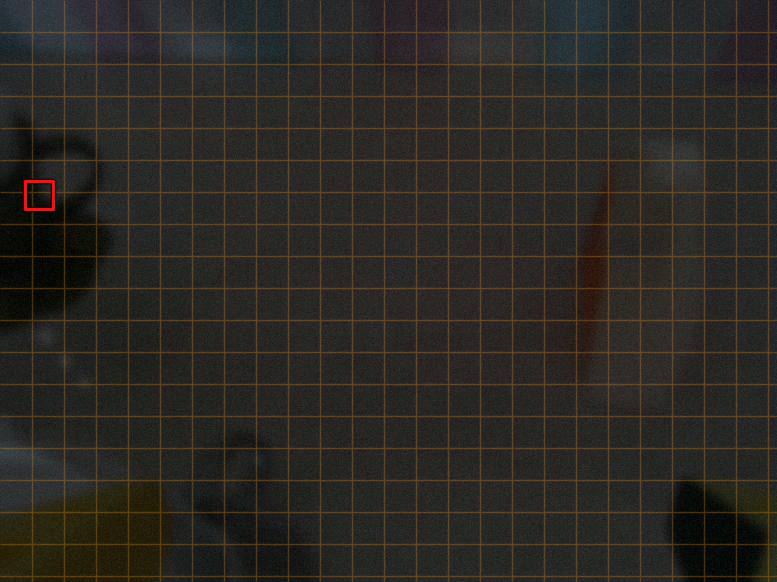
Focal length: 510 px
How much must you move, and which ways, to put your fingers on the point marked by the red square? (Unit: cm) left 20 / up 1 / forward 20
